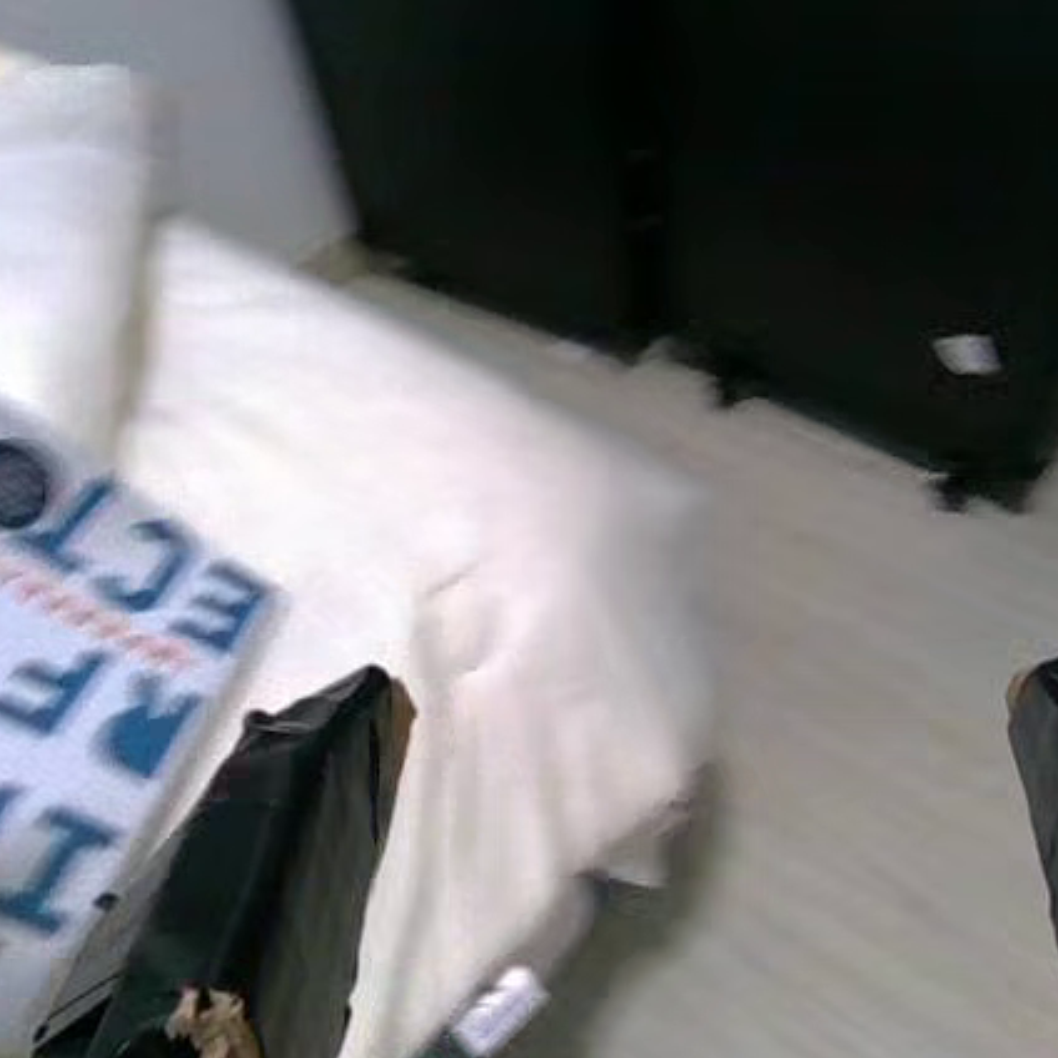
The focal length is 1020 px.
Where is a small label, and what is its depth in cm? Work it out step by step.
Position in the image: (505, 1009)
Opposite edges: (465, 1048), (535, 977)
Apparent span = √((535 − 465)² + (1048 − 977)²) = 100 px
Actual span ≈ 4.2 cm
Depth = focal length × actual span / apparent span = 1020 × 4.2 / 100 = 42.8 cm
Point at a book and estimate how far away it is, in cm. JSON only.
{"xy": [28, 637], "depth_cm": 36.8}
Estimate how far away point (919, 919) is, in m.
0.825
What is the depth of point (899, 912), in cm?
83.0
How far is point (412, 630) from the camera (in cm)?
44.2
